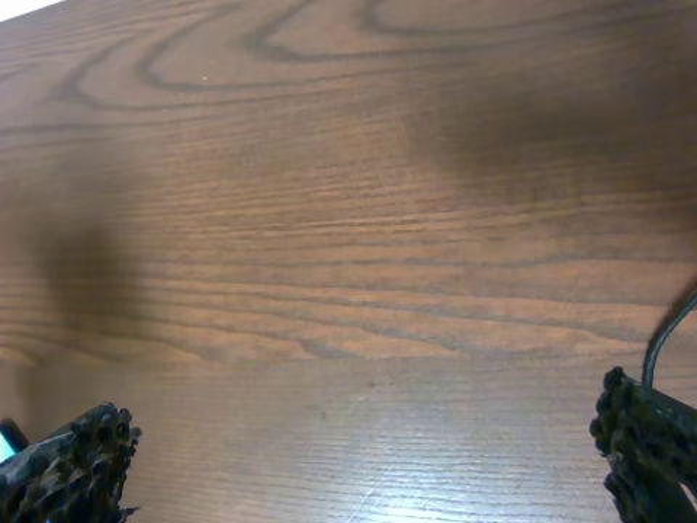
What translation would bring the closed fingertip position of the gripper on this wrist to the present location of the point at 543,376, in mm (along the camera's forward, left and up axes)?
(174, -113, -32)

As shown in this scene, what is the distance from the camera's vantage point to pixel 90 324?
0.378m

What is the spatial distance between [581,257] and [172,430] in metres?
0.298

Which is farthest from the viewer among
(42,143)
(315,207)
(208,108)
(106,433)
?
(42,143)

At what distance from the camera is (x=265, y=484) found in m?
0.310

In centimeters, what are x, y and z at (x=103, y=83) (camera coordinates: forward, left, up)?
(42.0, 22.1, 16.1)

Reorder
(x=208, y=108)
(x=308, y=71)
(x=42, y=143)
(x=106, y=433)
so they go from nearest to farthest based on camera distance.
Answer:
(x=106, y=433)
(x=308, y=71)
(x=208, y=108)
(x=42, y=143)

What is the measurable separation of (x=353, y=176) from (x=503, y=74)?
118 mm

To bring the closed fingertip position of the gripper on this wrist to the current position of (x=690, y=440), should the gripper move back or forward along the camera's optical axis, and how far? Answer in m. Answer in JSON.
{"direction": "back", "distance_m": 0.023}

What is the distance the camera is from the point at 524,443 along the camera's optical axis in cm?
26.7

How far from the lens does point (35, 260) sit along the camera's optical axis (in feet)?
1.344

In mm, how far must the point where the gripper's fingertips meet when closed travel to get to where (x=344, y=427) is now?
217

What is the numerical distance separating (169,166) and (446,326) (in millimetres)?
253

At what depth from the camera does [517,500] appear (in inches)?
10.36

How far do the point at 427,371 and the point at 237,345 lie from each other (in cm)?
13.5

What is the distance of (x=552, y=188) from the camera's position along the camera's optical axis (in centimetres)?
28.5

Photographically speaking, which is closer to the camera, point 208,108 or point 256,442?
point 256,442

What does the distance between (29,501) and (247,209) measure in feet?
0.969

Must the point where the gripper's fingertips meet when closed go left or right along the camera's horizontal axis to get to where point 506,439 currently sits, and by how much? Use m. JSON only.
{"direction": "right", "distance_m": 0.091}

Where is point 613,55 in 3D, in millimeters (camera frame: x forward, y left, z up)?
(287, -163, 126)

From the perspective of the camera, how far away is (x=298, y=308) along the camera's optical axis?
324 mm

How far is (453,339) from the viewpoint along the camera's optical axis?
0.288 m

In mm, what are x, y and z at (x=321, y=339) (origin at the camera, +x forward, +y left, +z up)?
(315, 18, -52)

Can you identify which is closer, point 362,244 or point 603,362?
point 603,362

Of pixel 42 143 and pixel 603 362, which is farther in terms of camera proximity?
pixel 42 143

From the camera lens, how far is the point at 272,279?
1.095ft

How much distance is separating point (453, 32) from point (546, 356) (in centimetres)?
22.2
